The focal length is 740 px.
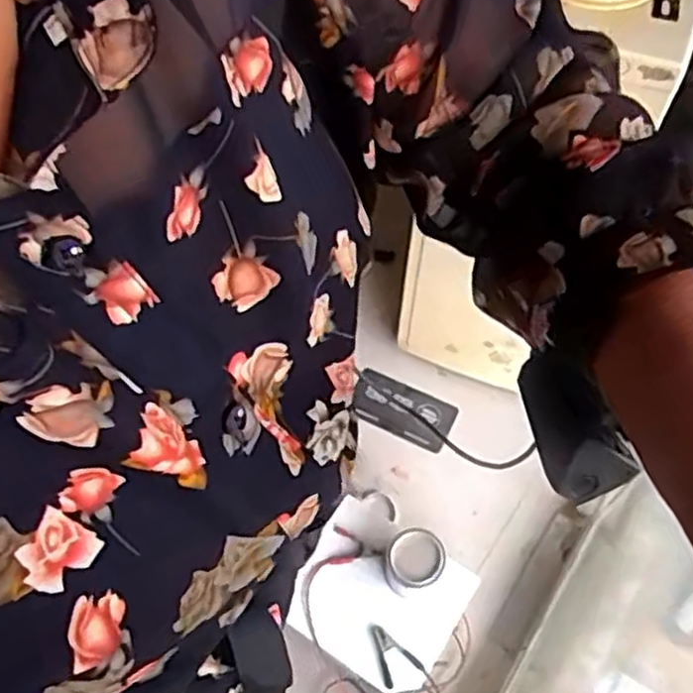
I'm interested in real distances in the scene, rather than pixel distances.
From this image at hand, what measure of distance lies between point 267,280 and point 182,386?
4.8cm

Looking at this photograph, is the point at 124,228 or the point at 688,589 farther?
the point at 688,589

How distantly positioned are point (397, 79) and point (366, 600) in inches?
42.12

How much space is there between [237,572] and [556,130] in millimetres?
221

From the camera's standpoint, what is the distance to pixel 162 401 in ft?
0.78

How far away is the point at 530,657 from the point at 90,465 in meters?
1.30

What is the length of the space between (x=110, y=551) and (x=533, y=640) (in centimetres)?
127.2

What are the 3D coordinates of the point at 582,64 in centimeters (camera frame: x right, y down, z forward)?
(10.5, -12.5, 32.5)

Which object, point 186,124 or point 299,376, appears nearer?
point 186,124

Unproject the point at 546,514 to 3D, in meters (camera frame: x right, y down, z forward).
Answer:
(0.411, 0.344, 1.503)

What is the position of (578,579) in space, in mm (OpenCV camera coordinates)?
(450, 452, 1418)

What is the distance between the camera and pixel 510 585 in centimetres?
141.8

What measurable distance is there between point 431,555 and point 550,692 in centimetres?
37.7

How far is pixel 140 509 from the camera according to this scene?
9.24 inches

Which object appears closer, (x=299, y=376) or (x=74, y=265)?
(x=74, y=265)

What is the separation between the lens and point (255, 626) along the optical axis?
406 millimetres

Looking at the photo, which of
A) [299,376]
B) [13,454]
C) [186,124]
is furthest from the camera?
[299,376]

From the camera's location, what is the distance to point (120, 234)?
0.704 ft

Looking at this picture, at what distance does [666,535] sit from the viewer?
1.43m

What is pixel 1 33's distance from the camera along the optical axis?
0.18 metres

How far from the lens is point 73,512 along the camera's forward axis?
221mm

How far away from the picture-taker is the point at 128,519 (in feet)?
0.77

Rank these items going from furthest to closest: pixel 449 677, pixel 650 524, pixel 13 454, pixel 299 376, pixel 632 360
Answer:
pixel 650 524, pixel 449 677, pixel 299 376, pixel 632 360, pixel 13 454
